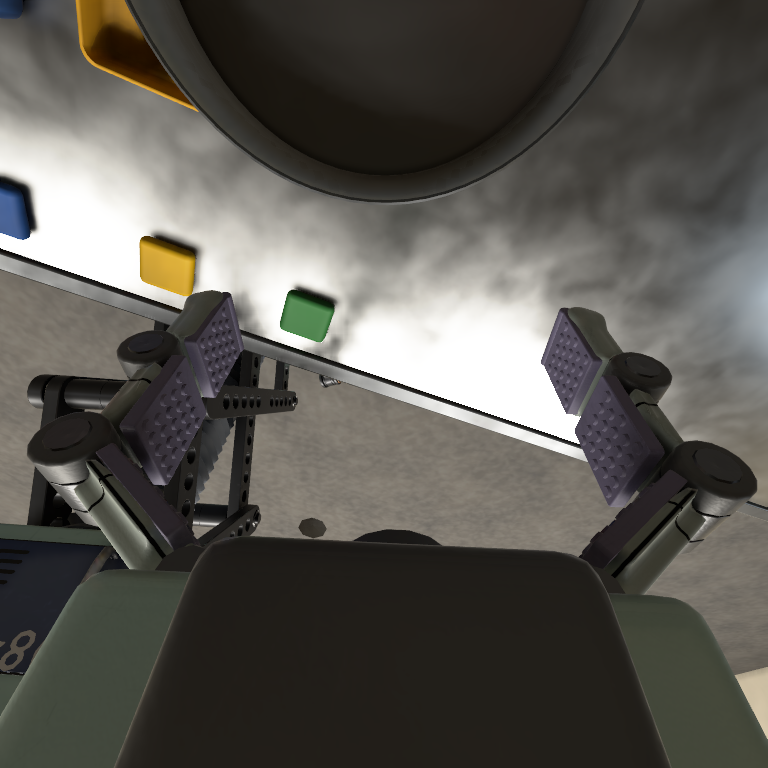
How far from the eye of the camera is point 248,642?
26 mm

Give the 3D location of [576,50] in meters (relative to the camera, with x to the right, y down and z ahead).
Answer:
(0.116, -0.201, 0.242)

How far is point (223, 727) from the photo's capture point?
22mm

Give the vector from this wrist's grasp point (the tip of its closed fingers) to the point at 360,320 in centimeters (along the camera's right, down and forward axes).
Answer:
(-2.8, -4.8, 28.8)

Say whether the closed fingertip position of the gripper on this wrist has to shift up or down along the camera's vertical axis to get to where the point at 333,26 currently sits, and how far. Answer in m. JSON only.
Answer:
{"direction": "up", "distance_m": 0.197}

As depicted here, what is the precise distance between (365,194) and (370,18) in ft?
0.329

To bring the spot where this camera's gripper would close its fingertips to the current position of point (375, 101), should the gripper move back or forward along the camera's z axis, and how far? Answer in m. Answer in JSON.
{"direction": "forward", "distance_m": 0.125}

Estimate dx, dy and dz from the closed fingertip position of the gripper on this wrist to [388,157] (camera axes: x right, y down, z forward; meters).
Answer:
(0.000, -0.138, 0.142)

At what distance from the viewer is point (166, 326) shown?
2.684 ft

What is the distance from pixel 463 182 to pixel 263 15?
15.5 cm

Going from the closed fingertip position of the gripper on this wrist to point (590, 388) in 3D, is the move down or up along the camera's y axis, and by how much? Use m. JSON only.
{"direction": "down", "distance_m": 0.021}

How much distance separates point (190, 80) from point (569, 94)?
0.218 meters

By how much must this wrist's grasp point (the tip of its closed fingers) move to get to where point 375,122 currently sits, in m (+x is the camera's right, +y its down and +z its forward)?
(-0.009, -0.156, 0.131)

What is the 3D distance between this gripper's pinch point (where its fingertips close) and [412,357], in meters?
0.318

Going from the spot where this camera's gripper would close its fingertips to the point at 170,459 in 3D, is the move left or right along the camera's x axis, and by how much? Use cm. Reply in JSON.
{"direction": "left", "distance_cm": 5.7}

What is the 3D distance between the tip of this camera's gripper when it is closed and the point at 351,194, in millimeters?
155

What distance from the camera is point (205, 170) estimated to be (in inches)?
13.33

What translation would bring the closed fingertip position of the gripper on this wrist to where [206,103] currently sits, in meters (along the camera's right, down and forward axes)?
(-0.106, -0.142, 0.094)

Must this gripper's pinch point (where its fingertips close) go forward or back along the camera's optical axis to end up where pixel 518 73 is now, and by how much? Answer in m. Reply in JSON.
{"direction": "forward", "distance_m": 0.119}

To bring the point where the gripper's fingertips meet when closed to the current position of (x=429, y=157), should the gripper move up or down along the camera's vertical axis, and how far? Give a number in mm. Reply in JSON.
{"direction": "up", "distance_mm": 138}
